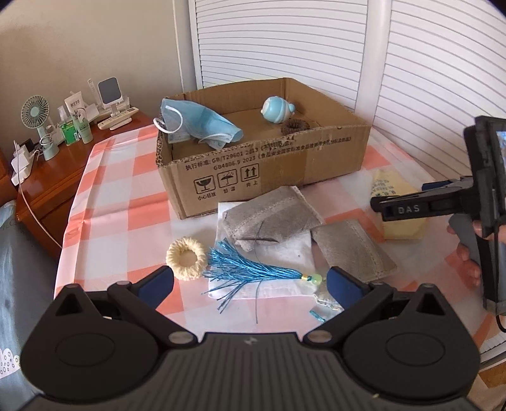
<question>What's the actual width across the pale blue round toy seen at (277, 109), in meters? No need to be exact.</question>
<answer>0.05 m</answer>
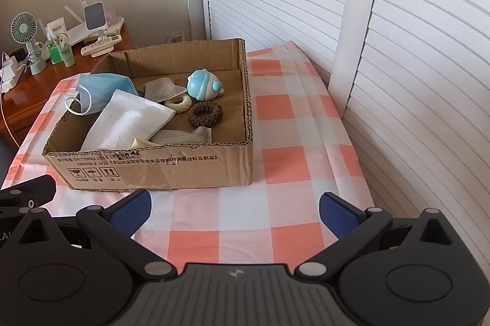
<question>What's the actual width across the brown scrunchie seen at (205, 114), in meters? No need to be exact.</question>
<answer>0.05 m</answer>
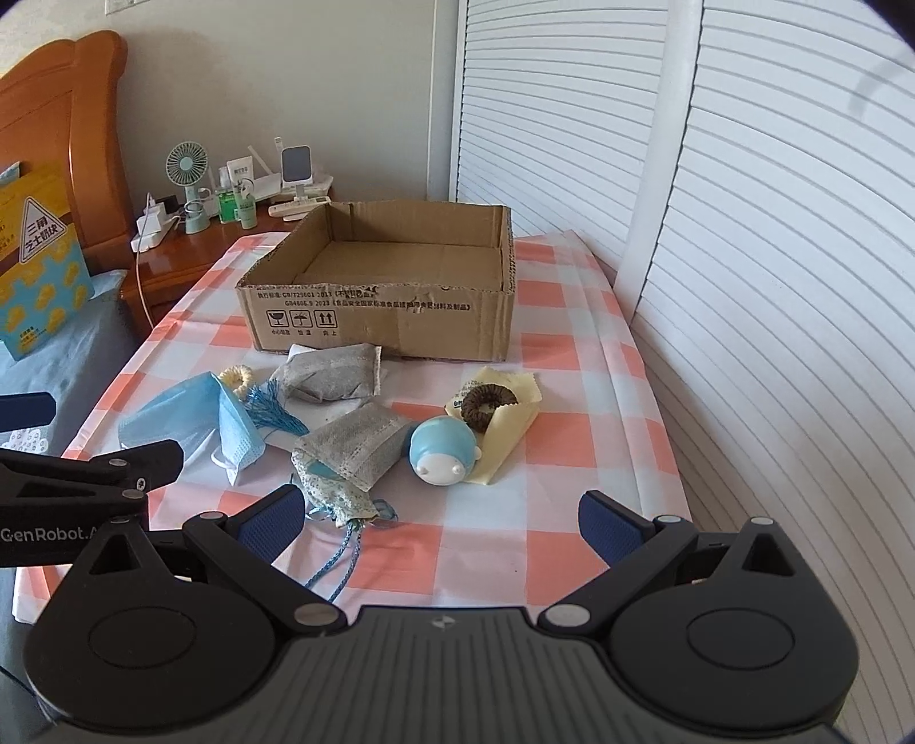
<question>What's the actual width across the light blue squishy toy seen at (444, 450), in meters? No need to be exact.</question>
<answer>0.05 m</answer>
